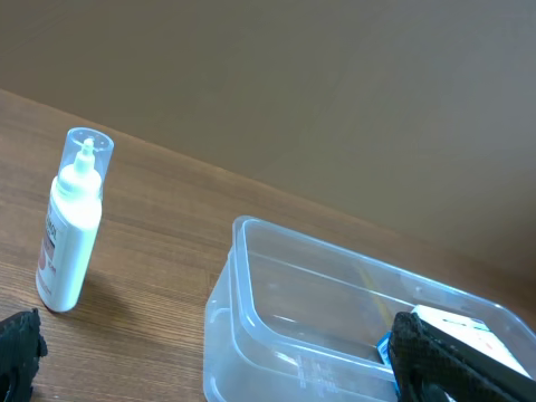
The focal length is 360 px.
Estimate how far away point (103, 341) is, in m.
0.275
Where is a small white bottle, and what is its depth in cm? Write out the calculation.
Pixel: (74, 216)
Endpoints: (47, 215), (99, 224)
Span in pixels = √((99 − 47)² + (224 − 215)²) = 53 px
Actual span ≈ 3.4 cm
Distance from the camera = focal length × actual span / span in pixels = 360 × 3.4 / 53 = 23.1 cm
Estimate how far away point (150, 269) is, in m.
0.360
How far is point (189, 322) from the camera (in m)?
0.324
